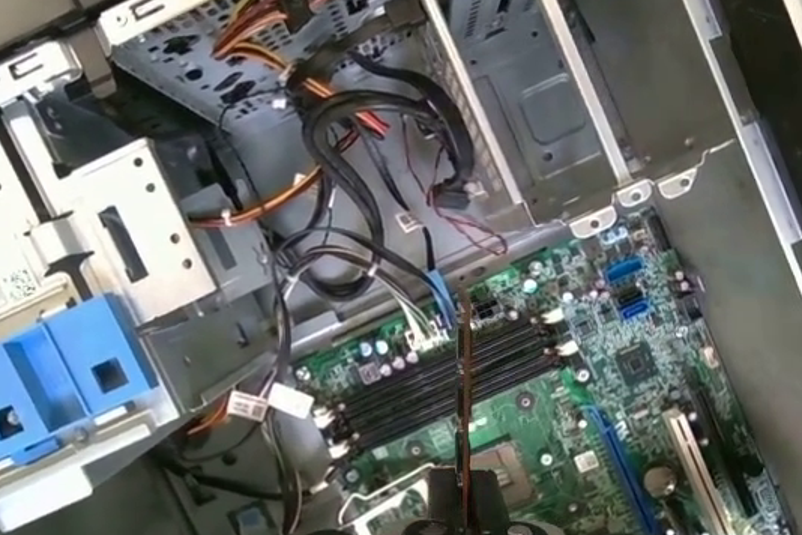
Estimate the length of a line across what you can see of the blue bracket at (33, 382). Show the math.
Actual span ≈ 3.8 cm
Endpoints: (12, 338), (56, 432)
Apparent span = sqrt((56 - 12)^2 + (432 - 338)^2) = 104 px
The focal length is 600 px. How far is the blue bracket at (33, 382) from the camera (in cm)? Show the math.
Distance = focal length * actual span / apparent span = 600 * 3.8 / 104 = 21.9 cm
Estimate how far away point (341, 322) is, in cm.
37.4
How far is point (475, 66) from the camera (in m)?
0.362
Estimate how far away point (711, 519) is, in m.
0.365
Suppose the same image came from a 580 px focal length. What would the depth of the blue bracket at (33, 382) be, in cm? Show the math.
Distance = focal length * actual span / apparent span = 580 * 3.8 / 104 = 21.2 cm
